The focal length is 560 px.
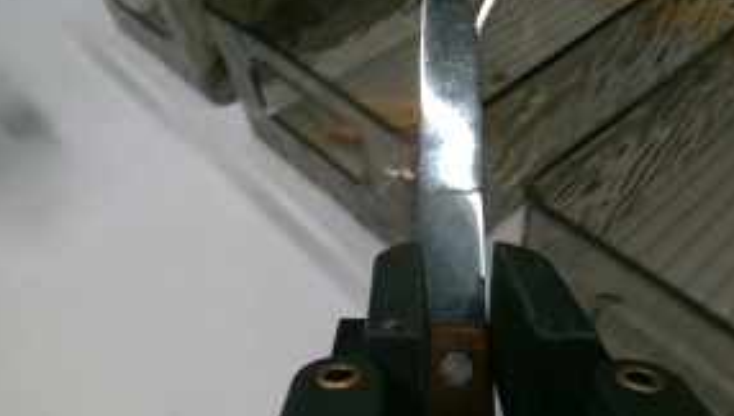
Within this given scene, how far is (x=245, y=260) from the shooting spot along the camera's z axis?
25.9 cm

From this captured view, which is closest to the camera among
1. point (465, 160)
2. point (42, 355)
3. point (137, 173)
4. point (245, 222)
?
point (465, 160)

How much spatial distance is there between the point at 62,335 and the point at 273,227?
0.102 metres

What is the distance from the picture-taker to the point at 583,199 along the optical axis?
0.652ft

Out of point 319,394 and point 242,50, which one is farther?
point 242,50

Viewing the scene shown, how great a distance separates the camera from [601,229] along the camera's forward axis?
0.769ft

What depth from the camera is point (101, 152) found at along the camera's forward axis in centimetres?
33.1

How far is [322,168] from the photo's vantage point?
26.3 cm

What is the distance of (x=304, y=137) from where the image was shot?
0.879ft

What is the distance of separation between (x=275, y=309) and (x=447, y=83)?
15.0 cm

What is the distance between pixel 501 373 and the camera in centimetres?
8.4

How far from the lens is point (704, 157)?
0.265 metres

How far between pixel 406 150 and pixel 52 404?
0.172 meters

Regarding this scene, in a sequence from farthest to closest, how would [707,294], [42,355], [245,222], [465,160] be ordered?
1. [245,222]
2. [42,355]
3. [707,294]
4. [465,160]

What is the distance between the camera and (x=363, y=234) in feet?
0.854

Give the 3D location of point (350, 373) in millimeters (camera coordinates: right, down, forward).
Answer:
(-2, 20, 68)

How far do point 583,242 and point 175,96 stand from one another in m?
0.288

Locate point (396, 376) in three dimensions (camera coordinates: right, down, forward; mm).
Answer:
(4, 22, 71)

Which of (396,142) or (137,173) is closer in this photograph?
(396,142)

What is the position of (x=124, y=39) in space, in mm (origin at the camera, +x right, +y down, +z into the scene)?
(-173, -120, 418)

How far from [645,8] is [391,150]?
0.131m

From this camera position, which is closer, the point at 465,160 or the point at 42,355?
the point at 465,160

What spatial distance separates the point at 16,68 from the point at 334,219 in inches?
11.30
